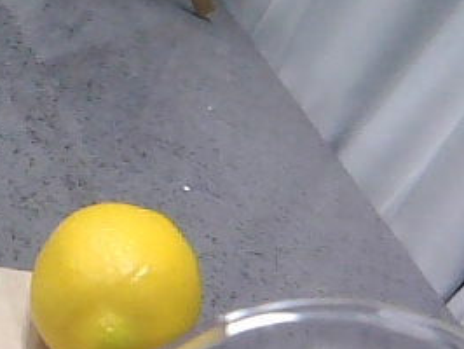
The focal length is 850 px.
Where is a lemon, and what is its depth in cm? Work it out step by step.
Location: (117, 288)
Edge pixels: (34, 324), (188, 242)
Size in pixels = sqrt((188 - 34)^2 + (324 - 242)^2) = 174 px
Real size ≈ 6.5 cm
Depth = focal length * real size / size in pixels = 850 * 6.5 / 174 = 31.8 cm
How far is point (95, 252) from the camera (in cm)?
31.6
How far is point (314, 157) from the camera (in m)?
0.733
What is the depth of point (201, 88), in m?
0.699
